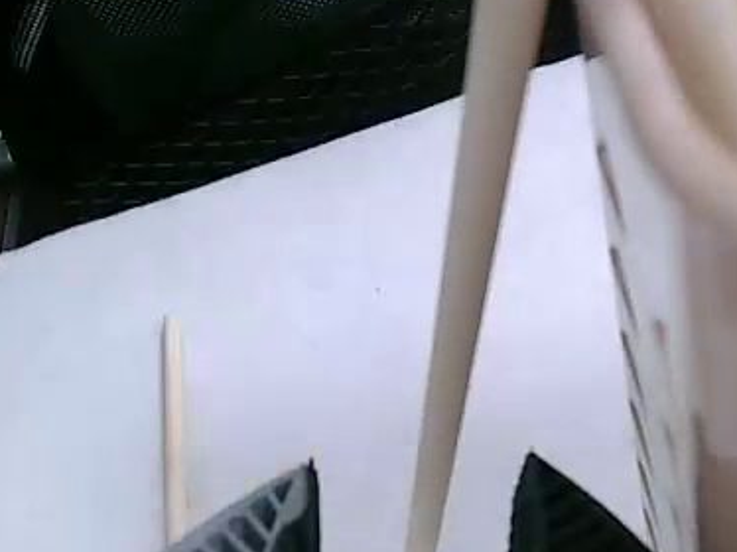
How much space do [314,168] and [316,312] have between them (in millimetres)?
73

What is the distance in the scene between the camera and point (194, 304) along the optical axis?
29.7 cm

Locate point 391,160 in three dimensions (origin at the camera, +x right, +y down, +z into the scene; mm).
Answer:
(8, -41, 321)

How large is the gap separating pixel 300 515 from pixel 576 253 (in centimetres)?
17.0

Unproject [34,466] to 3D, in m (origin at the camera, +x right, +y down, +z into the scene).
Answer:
(-0.101, 0.057, 0.266)

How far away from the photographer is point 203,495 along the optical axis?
9.50 inches

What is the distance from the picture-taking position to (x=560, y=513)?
0.11 meters

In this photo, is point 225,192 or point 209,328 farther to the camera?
point 225,192

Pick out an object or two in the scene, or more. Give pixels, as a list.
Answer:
- slanted chopstick (460,280)

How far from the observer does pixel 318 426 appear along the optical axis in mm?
247

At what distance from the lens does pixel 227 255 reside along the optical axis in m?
0.31

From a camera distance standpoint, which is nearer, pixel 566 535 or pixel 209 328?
pixel 566 535

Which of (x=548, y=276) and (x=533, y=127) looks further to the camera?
(x=533, y=127)

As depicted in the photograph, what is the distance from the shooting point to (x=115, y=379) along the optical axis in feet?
0.93

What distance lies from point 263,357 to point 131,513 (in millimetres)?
59

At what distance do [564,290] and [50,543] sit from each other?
0.529 feet

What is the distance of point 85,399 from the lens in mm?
280

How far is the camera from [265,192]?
33.0cm
